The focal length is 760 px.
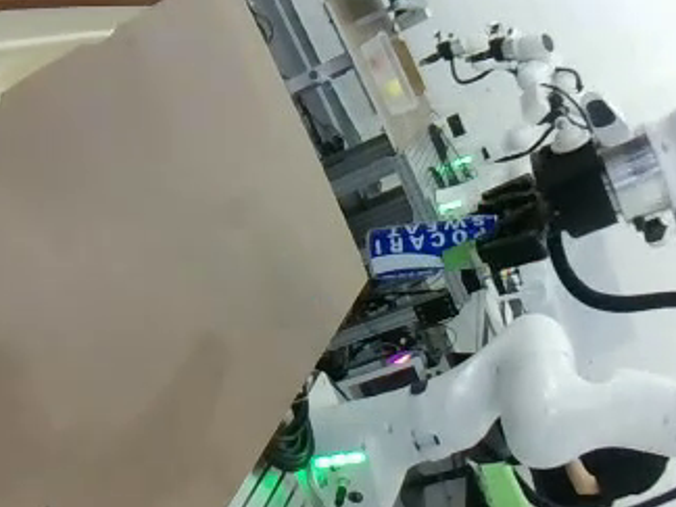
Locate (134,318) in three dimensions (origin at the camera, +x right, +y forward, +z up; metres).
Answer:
(-0.173, 0.629, -0.055)

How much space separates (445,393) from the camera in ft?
3.31

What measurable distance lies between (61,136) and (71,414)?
24.6 cm

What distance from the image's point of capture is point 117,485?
0.53 metres

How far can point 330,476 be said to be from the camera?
1.04 m

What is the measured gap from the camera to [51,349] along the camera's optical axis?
52.1 cm

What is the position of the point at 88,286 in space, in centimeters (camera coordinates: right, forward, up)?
(-20.0, 58.6, -2.6)

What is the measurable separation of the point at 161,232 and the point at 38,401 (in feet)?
0.86

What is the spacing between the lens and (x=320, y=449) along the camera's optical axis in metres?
1.04

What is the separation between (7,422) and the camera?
0.46m

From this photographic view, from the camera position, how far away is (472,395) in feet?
3.25

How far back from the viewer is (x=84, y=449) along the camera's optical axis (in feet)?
1.69

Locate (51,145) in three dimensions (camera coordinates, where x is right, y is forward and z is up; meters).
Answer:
(-0.239, 0.600, 0.093)

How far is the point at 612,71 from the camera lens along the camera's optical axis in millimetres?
3247
